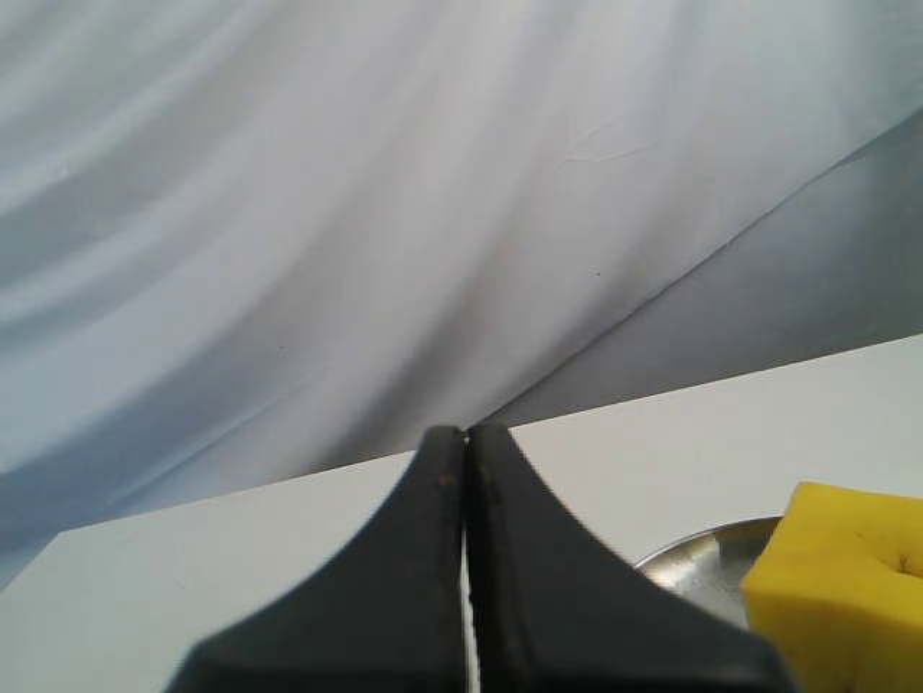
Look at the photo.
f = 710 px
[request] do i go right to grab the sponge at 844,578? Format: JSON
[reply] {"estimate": true}
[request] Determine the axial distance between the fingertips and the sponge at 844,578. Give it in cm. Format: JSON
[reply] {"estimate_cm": 6.3}
